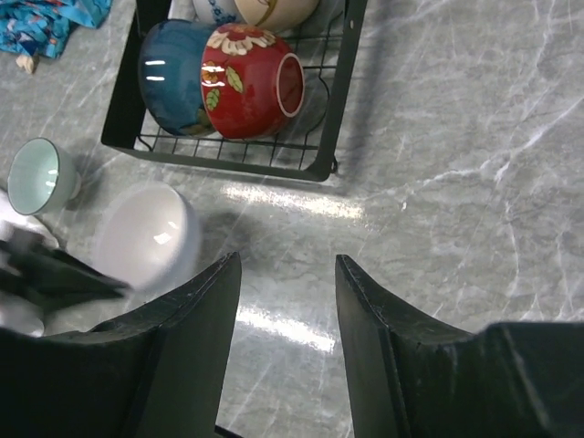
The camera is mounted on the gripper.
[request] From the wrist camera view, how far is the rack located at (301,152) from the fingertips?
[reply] 277 mm
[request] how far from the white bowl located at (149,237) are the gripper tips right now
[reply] 294 mm
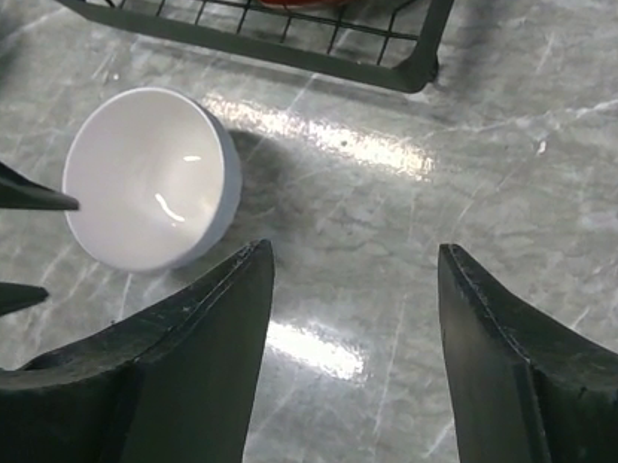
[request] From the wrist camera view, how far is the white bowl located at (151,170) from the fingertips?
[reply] 331 mm
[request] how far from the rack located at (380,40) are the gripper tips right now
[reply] 277 mm
